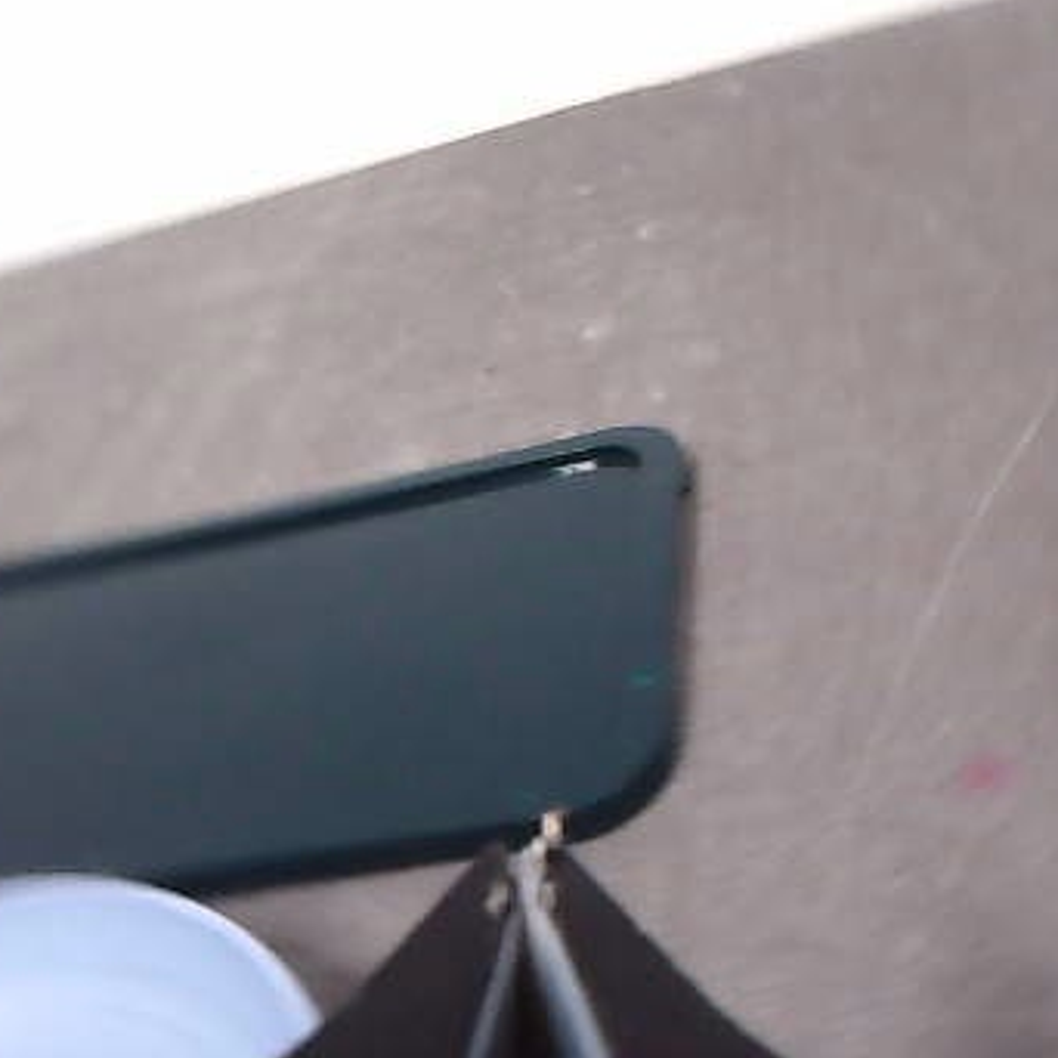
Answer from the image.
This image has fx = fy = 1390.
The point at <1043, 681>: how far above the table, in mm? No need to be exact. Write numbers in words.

zero millimetres

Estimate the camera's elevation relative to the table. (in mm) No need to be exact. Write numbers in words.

two hundred eight millimetres

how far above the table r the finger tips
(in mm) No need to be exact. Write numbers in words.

one hundred seventeen millimetres

